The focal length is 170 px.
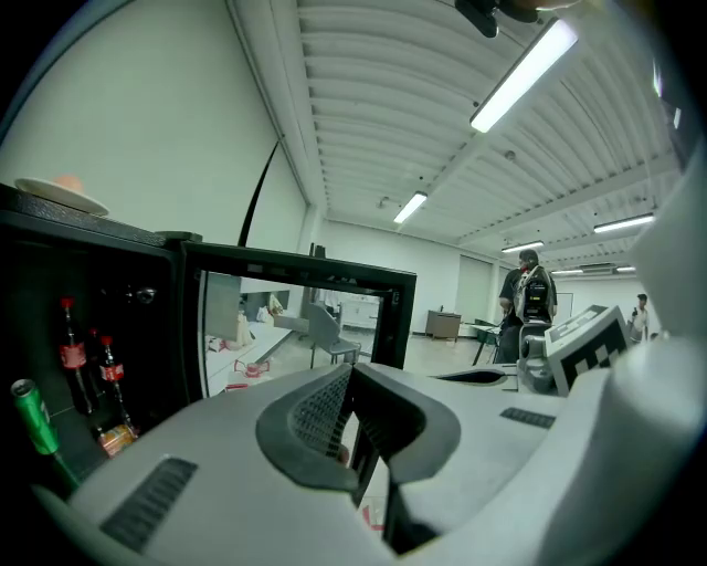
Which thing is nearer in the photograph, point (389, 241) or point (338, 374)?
point (338, 374)

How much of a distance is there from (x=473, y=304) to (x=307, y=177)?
506.8cm

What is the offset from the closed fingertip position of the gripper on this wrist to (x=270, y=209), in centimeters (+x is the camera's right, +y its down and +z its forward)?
(-99.4, -94.0, 166.7)

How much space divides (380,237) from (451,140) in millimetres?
2780

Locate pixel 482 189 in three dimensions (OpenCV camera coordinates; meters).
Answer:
(2.075, -1.516, 2.077)

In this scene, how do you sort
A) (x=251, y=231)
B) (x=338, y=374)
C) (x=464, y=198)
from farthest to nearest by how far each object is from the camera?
(x=464, y=198) → (x=251, y=231) → (x=338, y=374)

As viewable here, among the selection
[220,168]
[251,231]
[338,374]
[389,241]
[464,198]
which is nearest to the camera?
[338,374]

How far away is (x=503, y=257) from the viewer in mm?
3981

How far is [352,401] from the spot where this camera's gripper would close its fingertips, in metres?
0.029

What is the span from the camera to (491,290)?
4127 mm

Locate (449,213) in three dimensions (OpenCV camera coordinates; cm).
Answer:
(203.4, -148.2, 310.3)

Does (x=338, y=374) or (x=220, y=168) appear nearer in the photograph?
(x=338, y=374)

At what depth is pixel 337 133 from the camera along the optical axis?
1665mm

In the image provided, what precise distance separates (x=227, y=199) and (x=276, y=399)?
60.81 inches

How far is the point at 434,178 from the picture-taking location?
219.6cm

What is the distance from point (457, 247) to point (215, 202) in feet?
16.881

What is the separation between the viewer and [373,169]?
90.31 inches

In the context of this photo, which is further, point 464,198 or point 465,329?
point 465,329

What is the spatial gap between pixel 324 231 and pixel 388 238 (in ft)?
5.320

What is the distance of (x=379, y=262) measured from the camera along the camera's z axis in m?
4.081

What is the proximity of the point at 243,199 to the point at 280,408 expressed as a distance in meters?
1.732

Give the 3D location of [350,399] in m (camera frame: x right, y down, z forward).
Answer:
(-0.001, 0.075, 0.096)

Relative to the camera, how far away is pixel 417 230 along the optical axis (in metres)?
4.133

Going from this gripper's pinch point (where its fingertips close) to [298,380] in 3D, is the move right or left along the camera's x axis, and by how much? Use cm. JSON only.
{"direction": "left", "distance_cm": 3.8}

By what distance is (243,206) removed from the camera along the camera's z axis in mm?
1285

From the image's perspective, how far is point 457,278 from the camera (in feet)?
13.930

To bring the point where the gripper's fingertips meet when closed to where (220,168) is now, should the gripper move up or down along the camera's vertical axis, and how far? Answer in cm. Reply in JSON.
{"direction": "up", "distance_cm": 87.3}
